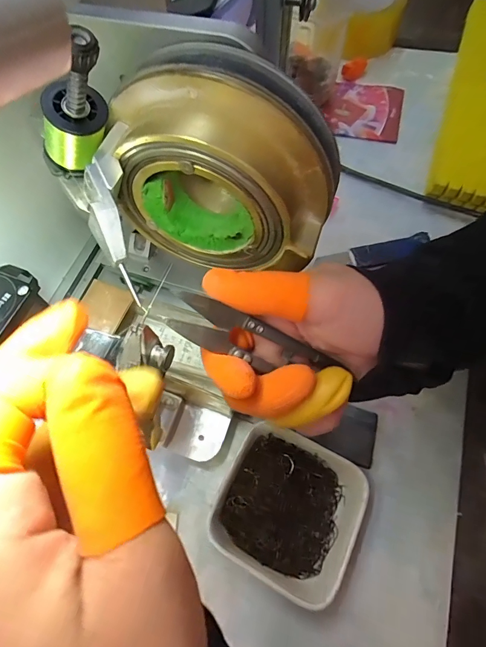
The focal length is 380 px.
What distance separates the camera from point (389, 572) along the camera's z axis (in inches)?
10.09

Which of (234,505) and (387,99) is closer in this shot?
(234,505)

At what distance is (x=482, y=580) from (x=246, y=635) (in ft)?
0.48

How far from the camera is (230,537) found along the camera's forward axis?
9.44 inches

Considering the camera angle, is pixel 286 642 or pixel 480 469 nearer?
pixel 286 642

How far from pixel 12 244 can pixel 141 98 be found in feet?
0.48

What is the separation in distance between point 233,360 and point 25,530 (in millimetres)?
97

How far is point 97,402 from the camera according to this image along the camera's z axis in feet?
0.31

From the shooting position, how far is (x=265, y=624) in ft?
0.81

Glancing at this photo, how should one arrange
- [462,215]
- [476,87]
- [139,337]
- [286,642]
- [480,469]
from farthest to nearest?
1. [476,87]
2. [462,215]
3. [480,469]
4. [286,642]
5. [139,337]

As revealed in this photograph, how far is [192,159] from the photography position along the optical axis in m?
0.15

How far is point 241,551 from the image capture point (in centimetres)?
23.7

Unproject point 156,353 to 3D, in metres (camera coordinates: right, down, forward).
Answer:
(-0.039, 0.013, 0.168)

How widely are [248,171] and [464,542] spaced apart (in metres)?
0.27

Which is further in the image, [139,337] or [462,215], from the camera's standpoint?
[462,215]

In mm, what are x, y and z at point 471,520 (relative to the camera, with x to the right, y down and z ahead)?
(145, 124, 269)

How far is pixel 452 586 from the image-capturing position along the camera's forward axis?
0.833ft

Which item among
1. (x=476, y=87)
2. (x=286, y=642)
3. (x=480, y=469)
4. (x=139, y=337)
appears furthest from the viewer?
(x=476, y=87)

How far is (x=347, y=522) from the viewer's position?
10.05 inches

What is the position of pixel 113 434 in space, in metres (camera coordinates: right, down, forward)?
(-0.032, 0.026, 0.094)

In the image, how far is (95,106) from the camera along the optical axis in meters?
0.16

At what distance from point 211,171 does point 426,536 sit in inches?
10.18

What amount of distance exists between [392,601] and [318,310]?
20.0 cm
